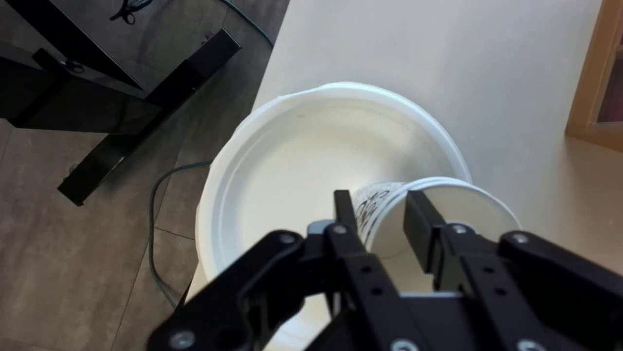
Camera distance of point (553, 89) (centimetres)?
From the lens, point (553, 89) is about 31.6 centimetres away.
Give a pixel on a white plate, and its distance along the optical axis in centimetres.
(292, 146), 28.3 centimetres
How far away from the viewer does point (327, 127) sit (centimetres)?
From the viewpoint of this photo, point (327, 127) is 28.6 centimetres away.
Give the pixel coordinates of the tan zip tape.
I don't see any tan zip tape in this image.
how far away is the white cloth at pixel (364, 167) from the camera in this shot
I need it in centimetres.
I don't see the white cloth anywhere in the frame.
